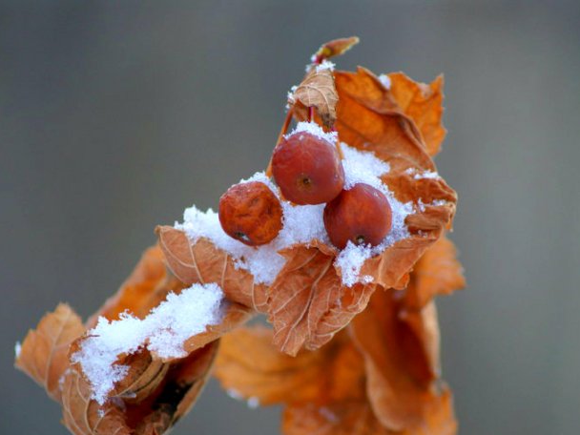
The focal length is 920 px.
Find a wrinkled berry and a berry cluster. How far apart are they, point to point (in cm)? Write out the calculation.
Wrinkled berry: pixel (307, 169), depth ≈ 11.8 cm
Berry cluster: pixel (305, 187), depth ≈ 12.0 cm
Offset in the image plane ≈ 0.2 cm
Depth offset = 12.0 - 11.8 = 0.2 cm
Straight-line distance = sqrt(offset in the image plane^2 + depth offset^2) = sqrt(0.2^2 + 0.2^2) = 0.3 cm
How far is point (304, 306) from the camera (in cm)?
12.9
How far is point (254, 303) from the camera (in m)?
0.134
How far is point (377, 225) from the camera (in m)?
0.124
